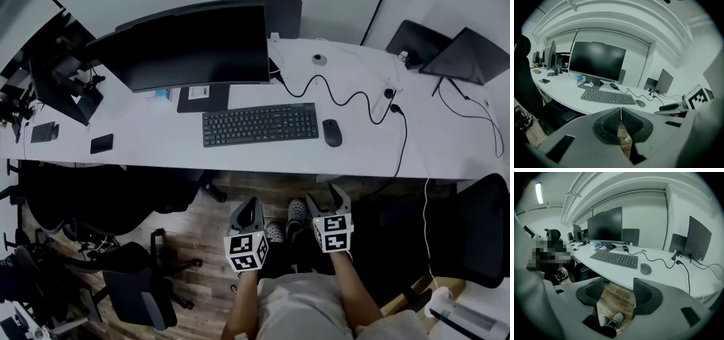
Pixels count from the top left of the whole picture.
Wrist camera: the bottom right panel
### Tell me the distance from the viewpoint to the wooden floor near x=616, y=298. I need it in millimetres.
687 mm.

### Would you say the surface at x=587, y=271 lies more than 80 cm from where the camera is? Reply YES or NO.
NO.

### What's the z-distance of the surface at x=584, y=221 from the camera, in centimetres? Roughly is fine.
145 cm.

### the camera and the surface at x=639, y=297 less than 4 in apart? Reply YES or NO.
YES.

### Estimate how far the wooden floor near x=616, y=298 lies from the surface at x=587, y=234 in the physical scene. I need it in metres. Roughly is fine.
1.56 m.

